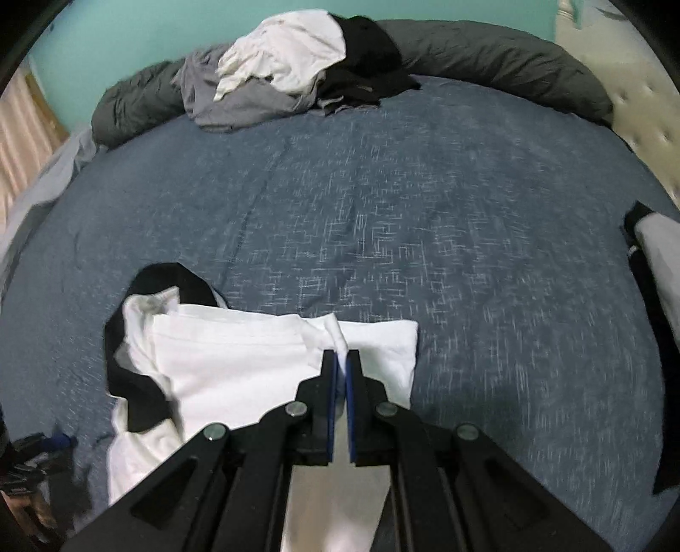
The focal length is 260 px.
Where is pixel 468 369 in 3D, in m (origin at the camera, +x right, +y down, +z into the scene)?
(0.088, 0.055, 0.161)

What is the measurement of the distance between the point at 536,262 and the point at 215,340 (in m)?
0.28

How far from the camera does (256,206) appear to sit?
0.27m

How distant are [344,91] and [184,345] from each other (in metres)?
0.44

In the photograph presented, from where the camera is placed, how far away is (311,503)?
10.4 centimetres

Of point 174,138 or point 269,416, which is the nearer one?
point 269,416

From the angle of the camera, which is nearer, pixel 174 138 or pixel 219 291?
pixel 219 291

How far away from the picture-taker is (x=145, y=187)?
35.1 cm

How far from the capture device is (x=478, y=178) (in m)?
0.26

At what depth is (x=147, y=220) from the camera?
0.973 ft

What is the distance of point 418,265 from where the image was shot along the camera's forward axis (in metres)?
0.21

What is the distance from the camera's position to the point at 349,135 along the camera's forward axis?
32.9 cm

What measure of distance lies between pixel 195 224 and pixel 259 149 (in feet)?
0.52

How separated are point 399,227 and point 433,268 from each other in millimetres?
51

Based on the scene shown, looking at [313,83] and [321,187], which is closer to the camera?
[321,187]

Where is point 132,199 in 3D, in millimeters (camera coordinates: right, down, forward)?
(-372, -161, 339)

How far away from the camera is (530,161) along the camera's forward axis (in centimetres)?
27.1
